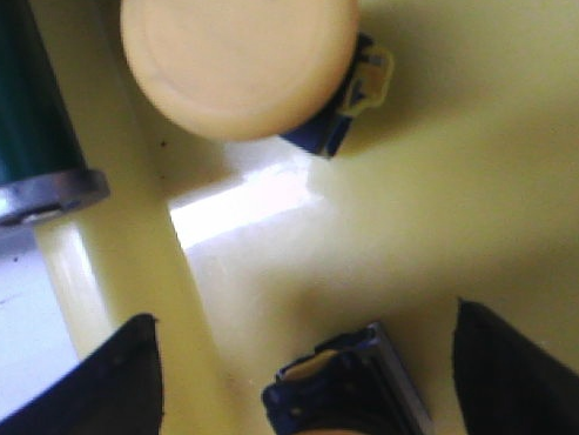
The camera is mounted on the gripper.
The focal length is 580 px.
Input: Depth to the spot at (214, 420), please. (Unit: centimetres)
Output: around 17.0 centimetres
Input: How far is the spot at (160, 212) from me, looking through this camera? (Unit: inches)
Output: around 6.9 inches
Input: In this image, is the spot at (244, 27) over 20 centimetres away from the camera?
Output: no
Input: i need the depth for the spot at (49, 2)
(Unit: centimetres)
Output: around 15.3 centimetres
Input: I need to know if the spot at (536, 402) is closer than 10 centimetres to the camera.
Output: yes
